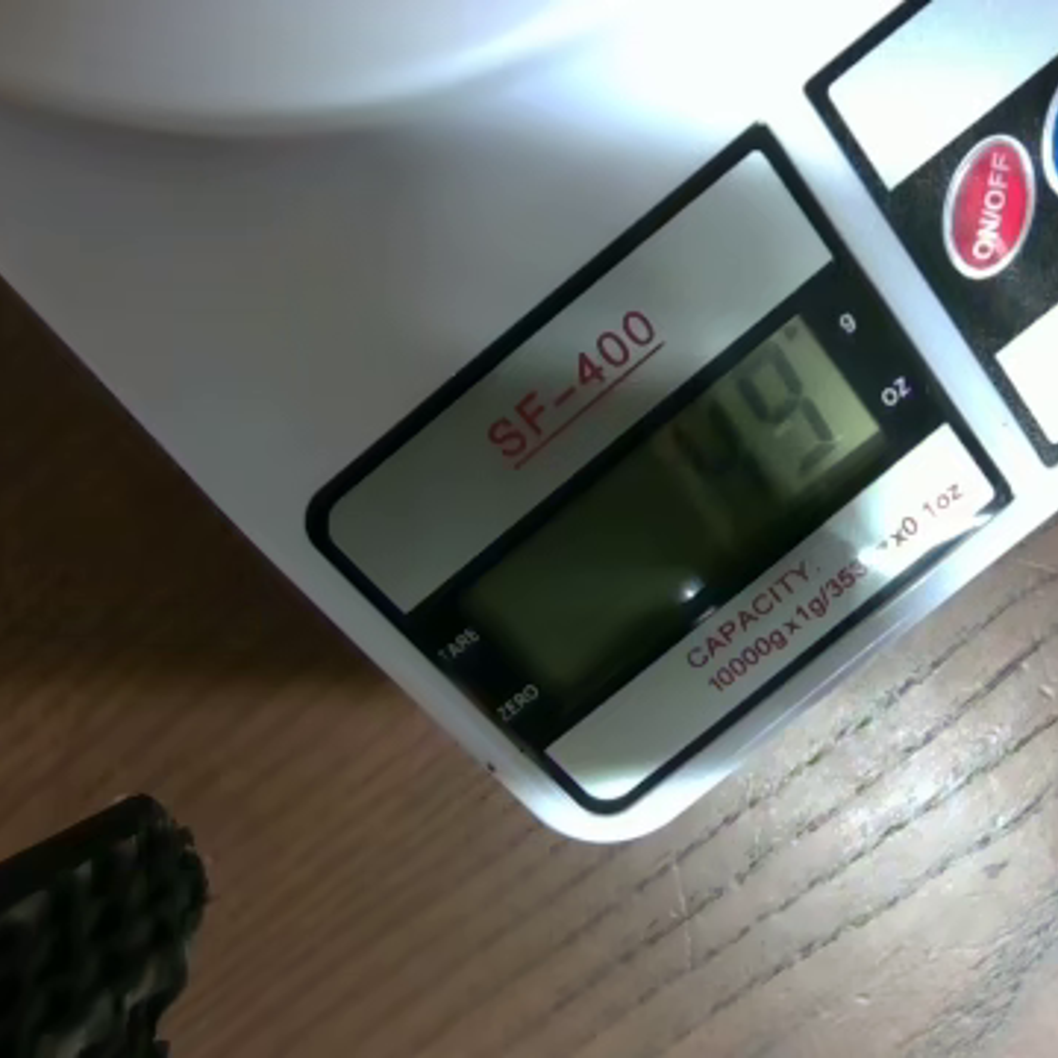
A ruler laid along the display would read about 51 mm.
